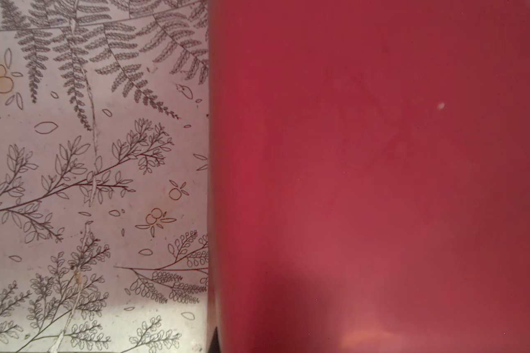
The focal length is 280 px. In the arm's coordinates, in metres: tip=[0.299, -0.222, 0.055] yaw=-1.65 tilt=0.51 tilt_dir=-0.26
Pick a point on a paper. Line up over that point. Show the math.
Paper: at (28, 47)
Going straight down, the gripper lands at: (218, 290)
Offset right in the image ≈ -0.091 m
Offset up in the image ≈ 0.114 m
Image right, in the arm's axes = (cos(yaw), sin(yaw)) = (cos(-1.65), sin(-1.65)) = (-0.079, -0.997)
Image up, in the arm's axes = (-sin(yaw), cos(yaw)) = (0.997, -0.079)
Move = offset right × image right + offset up × image up = -0.091 × (-0.079, -0.997) + 0.114 × (0.997, -0.079) = (0.121, 0.082) m
New position = tip + move = (0.299, -0.222) + (0.121, 0.082) = (0.420, -0.140) m
Distance to move = √(0.121² + 0.082²) = 0.146 m
Lined up before the move (within 0.02 m)? 0.146 ≥ 0.02, so no
